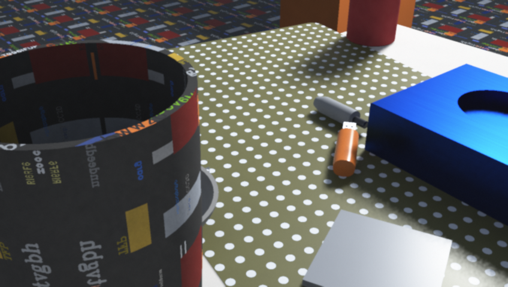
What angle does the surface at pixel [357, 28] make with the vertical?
About 0 degrees
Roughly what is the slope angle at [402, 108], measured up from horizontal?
About 0 degrees
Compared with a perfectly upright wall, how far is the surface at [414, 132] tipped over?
About 0 degrees
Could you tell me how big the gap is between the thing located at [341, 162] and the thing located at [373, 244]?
About 36 mm
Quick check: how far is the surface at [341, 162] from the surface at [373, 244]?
About 65 mm
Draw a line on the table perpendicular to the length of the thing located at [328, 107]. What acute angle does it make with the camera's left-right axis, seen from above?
About 40 degrees
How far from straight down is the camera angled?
About 59 degrees
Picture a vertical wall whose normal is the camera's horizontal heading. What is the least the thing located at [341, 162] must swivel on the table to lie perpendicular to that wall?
About 12 degrees
